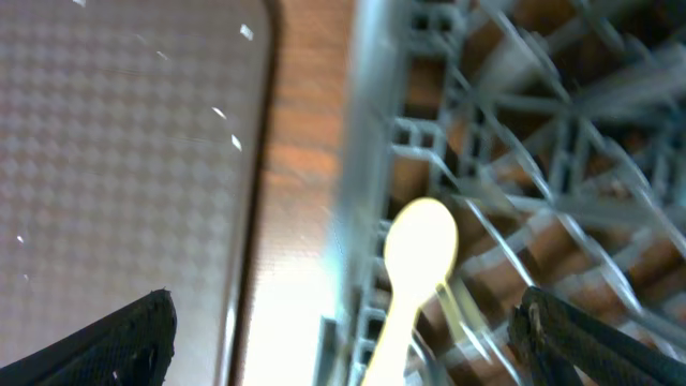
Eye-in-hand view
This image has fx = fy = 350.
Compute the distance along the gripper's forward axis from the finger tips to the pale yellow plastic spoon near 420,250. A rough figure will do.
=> 8 centimeters.
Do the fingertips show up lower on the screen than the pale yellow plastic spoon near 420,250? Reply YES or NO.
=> YES.
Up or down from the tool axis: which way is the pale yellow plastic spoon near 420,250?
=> Down.
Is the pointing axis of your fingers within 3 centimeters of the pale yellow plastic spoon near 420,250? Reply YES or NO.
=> NO.
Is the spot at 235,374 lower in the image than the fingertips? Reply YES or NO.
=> YES.
